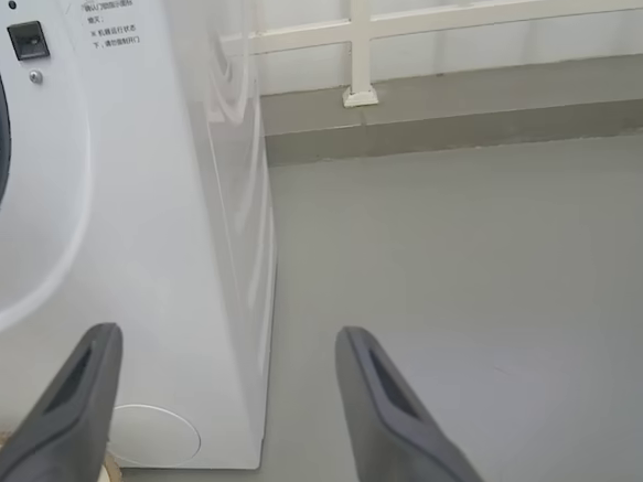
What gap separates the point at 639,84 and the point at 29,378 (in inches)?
45.47

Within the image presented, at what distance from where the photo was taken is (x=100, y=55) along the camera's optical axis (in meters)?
0.30

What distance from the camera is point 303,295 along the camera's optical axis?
79.1cm

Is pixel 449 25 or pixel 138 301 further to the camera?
pixel 449 25

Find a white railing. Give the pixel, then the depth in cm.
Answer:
(497, 9), 108.6 cm

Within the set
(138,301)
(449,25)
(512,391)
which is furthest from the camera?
(449,25)

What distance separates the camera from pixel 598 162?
1.05 metres

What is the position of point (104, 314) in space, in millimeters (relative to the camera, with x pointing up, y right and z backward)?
(-59, -170, -413)

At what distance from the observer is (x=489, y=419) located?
61.1cm

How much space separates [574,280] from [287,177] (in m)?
0.52

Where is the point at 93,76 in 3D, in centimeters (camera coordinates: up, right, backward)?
(9.6, -13.2, -30.6)

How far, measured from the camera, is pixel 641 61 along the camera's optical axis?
4.039ft

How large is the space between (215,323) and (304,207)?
58.8 cm

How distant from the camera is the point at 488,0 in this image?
1116 millimetres

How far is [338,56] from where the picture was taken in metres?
1.16

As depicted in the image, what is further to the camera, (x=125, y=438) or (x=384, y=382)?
(x=125, y=438)

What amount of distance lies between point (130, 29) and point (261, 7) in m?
0.83

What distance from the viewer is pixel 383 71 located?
1240 mm
